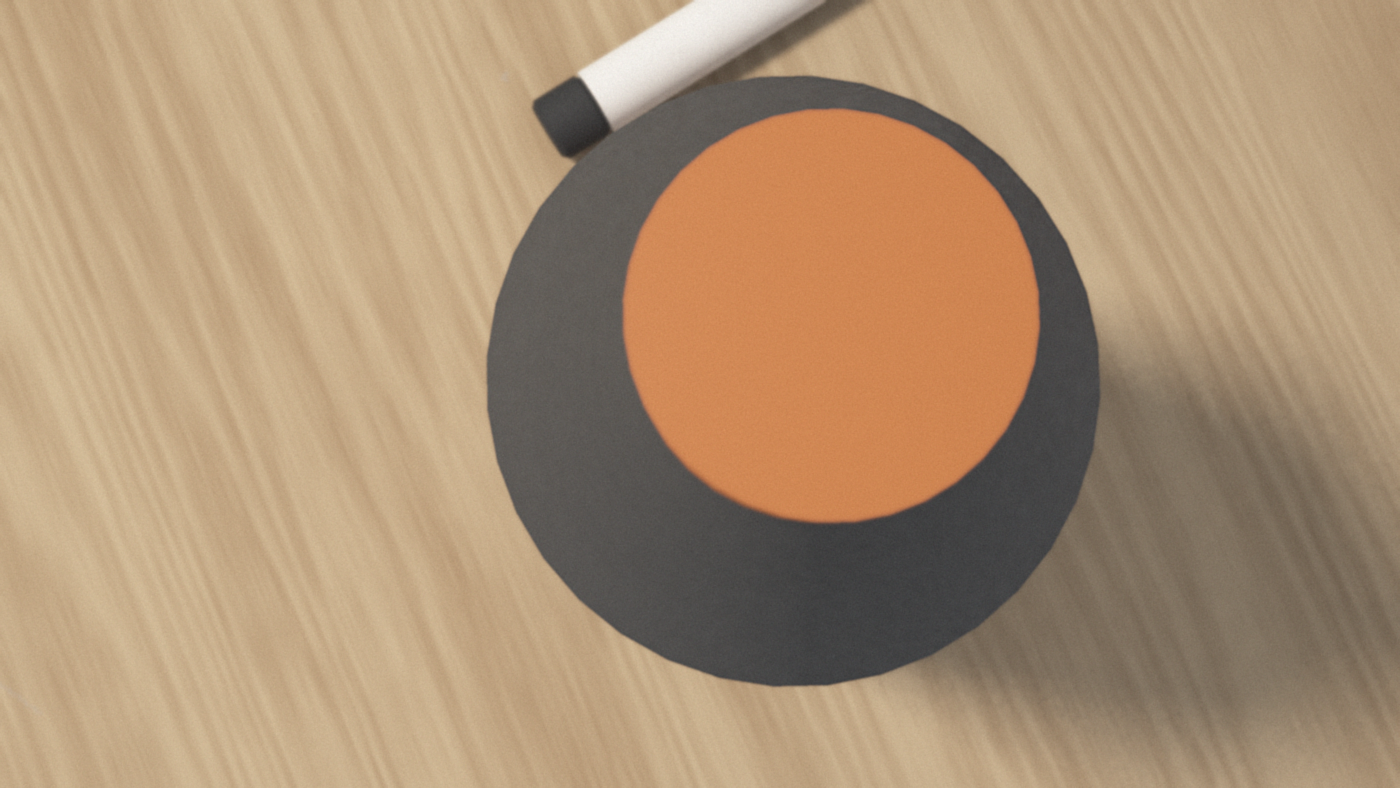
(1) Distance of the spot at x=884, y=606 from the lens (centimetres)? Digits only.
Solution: 15.4
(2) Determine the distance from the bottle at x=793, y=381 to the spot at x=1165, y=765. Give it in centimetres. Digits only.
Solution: 19.1
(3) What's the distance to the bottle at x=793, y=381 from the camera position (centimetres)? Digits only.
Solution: 11.7
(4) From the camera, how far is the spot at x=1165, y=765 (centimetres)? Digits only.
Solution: 28.1
